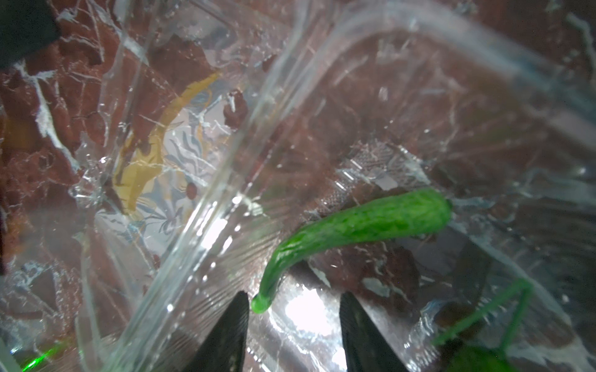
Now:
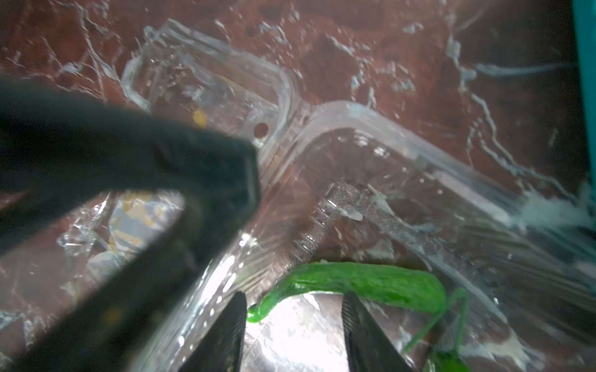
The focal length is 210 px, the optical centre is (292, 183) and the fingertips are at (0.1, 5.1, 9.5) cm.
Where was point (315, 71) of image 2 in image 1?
out of view
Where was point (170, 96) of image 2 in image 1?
[168, 38]
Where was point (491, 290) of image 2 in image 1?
[560, 285]
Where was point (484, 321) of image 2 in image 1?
[542, 321]
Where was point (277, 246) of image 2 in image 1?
[283, 213]
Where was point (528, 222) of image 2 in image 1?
out of view
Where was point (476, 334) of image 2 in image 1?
[527, 334]
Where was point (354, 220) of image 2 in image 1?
[380, 188]
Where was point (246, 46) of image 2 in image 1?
out of view
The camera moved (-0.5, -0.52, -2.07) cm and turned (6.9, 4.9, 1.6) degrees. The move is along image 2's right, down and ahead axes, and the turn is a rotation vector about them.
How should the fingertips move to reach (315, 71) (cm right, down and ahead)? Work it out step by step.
Match in image 1: out of view, so can't triangulate
Depth ≈ 12.6 cm
Right of the camera ≈ 1.4 cm
Down from the camera ≈ -6.3 cm
From the fingertips = (right, down, depth) - fingertips = (1.4, -6.3, 12.6) - (0.1, 5.1, 9.5) = (1.3, -11.4, 3.1) cm
If I closed now, would that point be between the fingertips? no
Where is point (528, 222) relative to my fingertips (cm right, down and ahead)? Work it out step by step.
Match in image 1: out of view, so can't triangulate
Depth ≈ 10.1 cm
Right of the camera = (x - centre x) · depth / focal length = (528 - 292) · 10.1 / 210 = 11.4 cm
Down from the camera = (y - centre y) · depth / focal length = (222 - 183) · 10.1 / 210 = 1.9 cm
From the fingertips = (right, down, depth) - fingertips = (11.4, 1.9, 10.1) - (0.1, 5.1, 9.5) = (11.3, -3.2, 0.6) cm
If I closed now, would that point be between the fingertips? no
